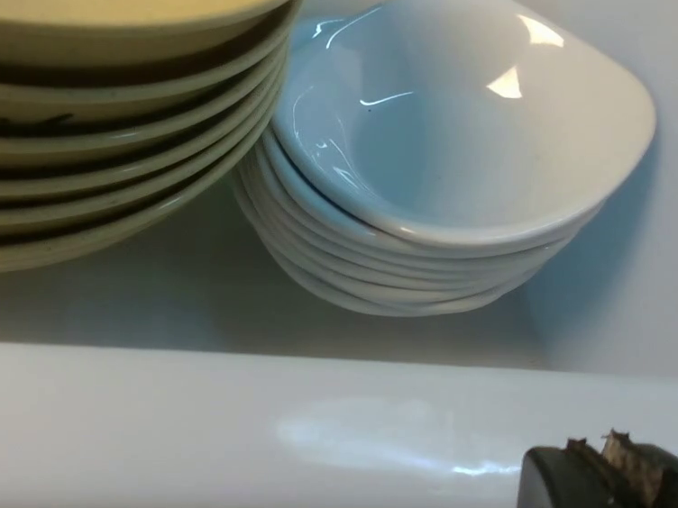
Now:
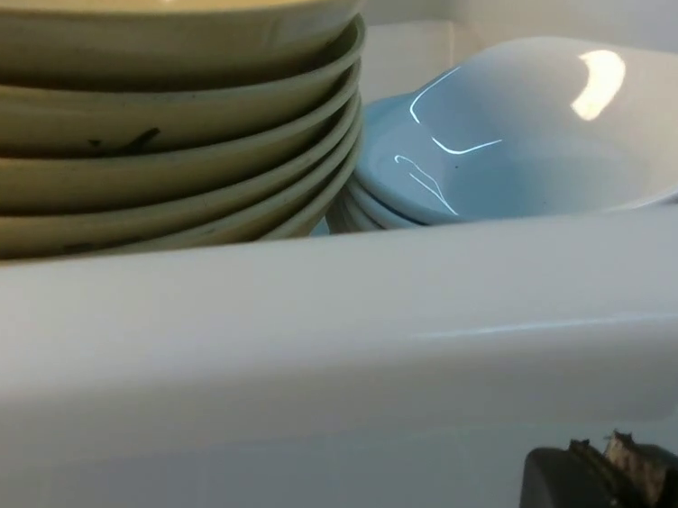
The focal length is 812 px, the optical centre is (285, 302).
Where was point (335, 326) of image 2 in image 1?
[203, 462]
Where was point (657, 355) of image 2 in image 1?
out of view
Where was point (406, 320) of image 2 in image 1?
[263, 462]
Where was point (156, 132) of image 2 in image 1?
[68, 116]
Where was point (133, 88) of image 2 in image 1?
[49, 77]
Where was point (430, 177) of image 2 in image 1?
[342, 128]
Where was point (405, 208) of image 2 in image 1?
[312, 176]
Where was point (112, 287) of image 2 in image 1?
[11, 385]
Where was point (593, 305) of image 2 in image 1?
[415, 465]
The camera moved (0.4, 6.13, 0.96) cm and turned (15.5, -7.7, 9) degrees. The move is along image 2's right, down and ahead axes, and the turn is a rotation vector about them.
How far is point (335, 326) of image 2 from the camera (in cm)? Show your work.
Same point in image 1: (203, 462)
Lens distortion: small
With the camera's turn undone = (203, 462) rotated by (-15.5, 7.7, -9) degrees = (357, 711)
Parallax in y = 711 - 326 = 385 px
Pixels from centre = 711 - 302 = 409 px
Depth = (focal length * move down - pixels from centre * move ahead) / parallax = (812 * 6.13 - 409 * 0.96) / 385 = (4977.56 - 392.64) / 385 = 4584.92 / 385 = 11.9 cm
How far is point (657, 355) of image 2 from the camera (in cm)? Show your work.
Same point in image 1: out of view, so can't triangulate
Estimated depth ~ 11.8 cm
